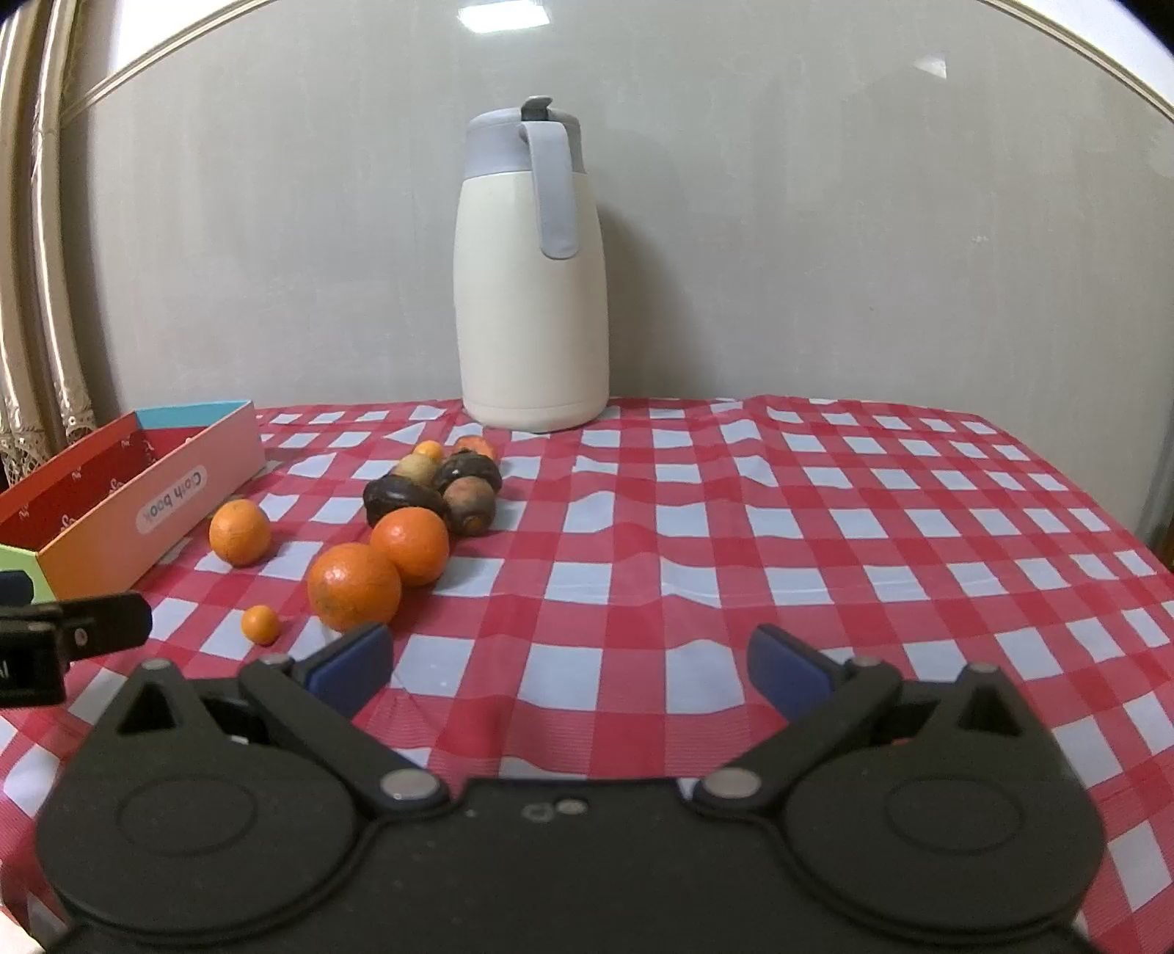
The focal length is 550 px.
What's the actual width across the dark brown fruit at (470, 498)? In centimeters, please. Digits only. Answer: 2.7
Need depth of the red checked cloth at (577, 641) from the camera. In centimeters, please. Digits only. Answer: 22.9
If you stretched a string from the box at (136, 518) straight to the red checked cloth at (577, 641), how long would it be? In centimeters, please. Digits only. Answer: 28.0
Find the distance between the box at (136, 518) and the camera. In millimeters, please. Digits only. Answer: 262
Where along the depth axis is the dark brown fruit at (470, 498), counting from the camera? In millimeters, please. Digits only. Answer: 297
